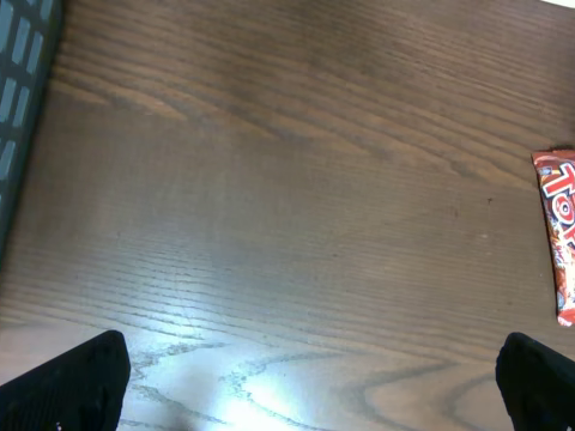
To line the gripper up with the red packet seen at (x=562, y=165), it needs to move 25 centimeters right.
Relative to the camera, the red packet seen at (x=562, y=165) sits at a depth of 38 centimeters.
